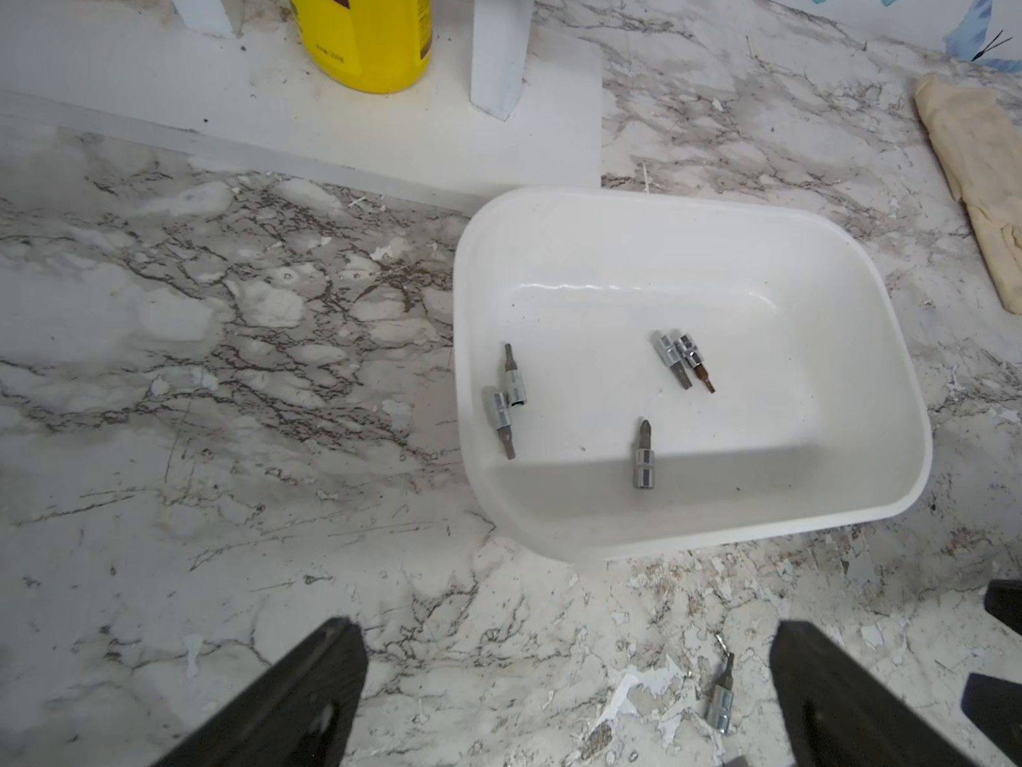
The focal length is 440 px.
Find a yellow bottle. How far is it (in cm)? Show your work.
Pixel: (363, 35)
Edge pixels: (304, 45), (431, 45)
Span in the image = 431 − 304 = 127 px
Physical span ≈ 6.6 cm
Distance from the camera = focal length × physical span ÷ span in the image = 440 × 6.6 ÷ 127 = 22.9 cm
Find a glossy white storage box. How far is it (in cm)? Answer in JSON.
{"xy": [583, 270], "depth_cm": 26.4}
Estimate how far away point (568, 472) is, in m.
0.239
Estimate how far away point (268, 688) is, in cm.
7.2
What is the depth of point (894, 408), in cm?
24.3
